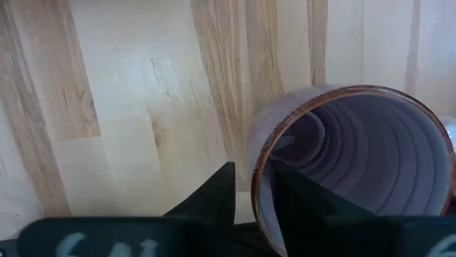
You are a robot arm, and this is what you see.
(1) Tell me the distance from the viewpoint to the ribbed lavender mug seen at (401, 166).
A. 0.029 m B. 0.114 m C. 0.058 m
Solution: B. 0.114 m
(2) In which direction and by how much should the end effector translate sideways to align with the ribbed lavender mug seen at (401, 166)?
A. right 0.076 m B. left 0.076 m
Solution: A. right 0.076 m
